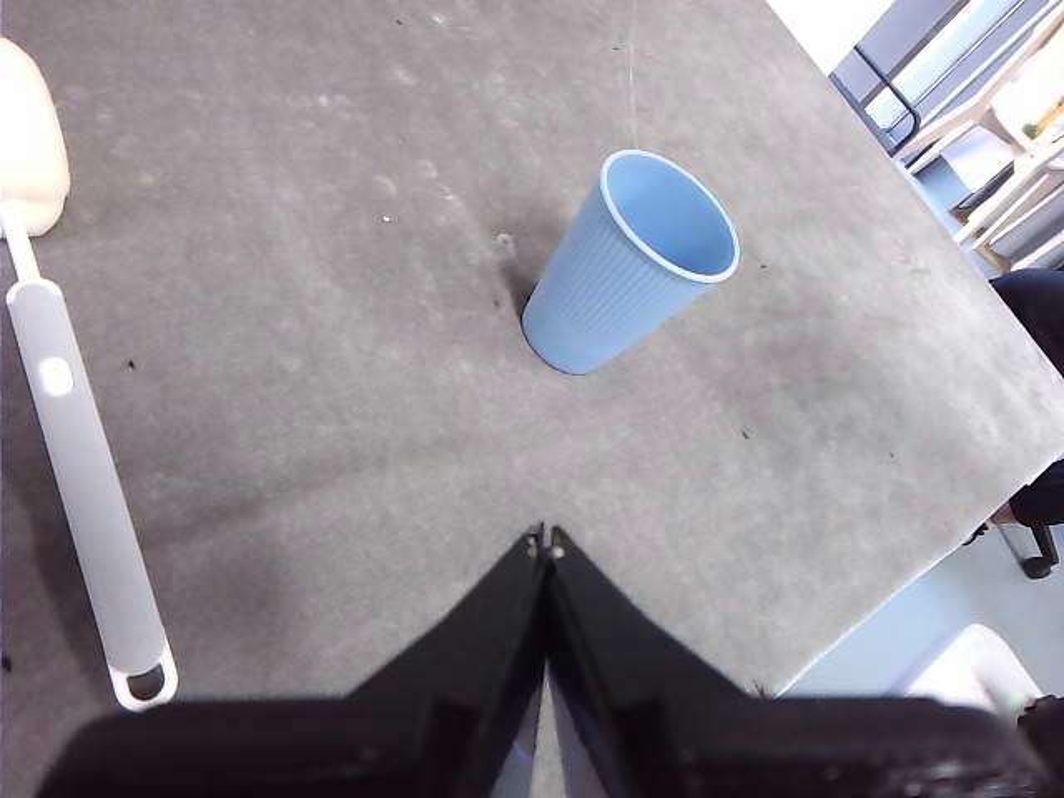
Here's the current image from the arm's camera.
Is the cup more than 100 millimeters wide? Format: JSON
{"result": false}
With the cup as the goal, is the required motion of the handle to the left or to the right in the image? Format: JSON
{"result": "right"}
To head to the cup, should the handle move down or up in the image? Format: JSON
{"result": "up"}
